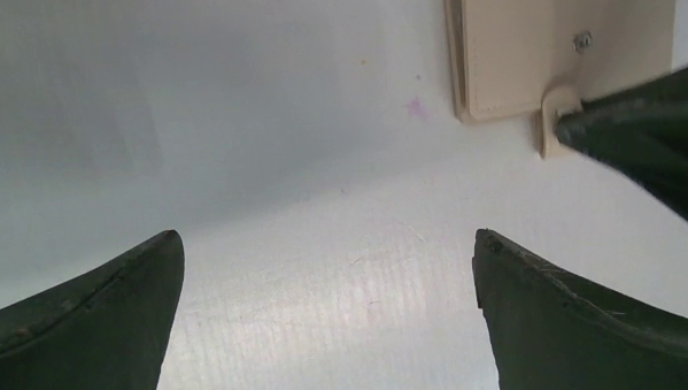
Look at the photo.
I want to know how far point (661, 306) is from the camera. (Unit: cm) ~26.6 centimeters.
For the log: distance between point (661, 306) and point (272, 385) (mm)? ~210 millimeters.
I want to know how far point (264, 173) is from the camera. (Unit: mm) ~179 millimeters.
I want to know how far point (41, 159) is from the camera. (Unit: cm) ~15.3 centimeters.
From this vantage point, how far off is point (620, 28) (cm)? ~20.8 centimeters.
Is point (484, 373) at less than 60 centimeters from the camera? Yes.
